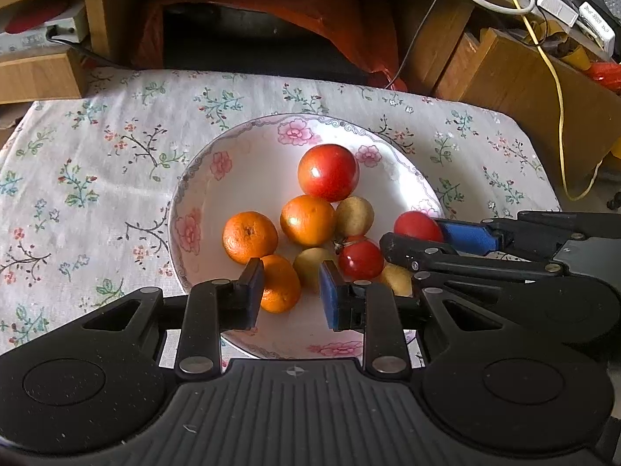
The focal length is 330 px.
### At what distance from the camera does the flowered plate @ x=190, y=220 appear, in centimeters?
19.9 cm

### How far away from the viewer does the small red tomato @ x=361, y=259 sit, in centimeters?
19.8 cm

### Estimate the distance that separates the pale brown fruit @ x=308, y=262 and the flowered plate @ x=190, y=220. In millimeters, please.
78 mm

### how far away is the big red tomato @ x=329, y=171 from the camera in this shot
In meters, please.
0.216 m

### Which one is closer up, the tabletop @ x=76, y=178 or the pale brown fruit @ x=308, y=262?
The pale brown fruit

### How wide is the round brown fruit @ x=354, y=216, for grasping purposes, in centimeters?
2.6 cm

